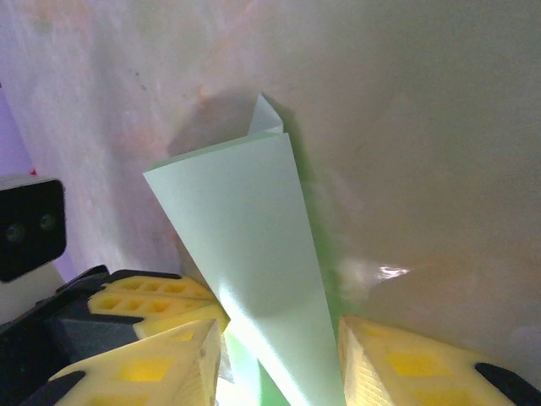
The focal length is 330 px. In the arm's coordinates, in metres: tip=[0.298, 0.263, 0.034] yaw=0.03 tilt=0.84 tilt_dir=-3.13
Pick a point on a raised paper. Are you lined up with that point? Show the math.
Raised paper: pixel (245, 220)
Going straight down, the gripper lands at: (323, 300)
Gap right in the picture ≈ -0.022 m
Gap up in the picture ≈ 0.026 m
Picture right, in the arm's axes = (cos(yaw), sin(yaw)) = (cos(0.03), sin(0.03)) = (1.000, 0.030)
Picture up, in the arm's axes = (-sin(yaw), cos(yaw)) = (-0.030, 1.000)
Move = gap right · picture right + gap up · picture up = -0.022 · (1.000, 0.030) + 0.026 · (-0.030, 1.000) = (-0.023, 0.025) m
Target = tip + move = (0.298, 0.263) + (-0.023, 0.025) = (0.275, 0.288) m
Distance to move = √((-0.023)² + 0.025²) = 0.034 m
Lined up (within 0.02 m)? 0.034 ≥ 0.02, so no
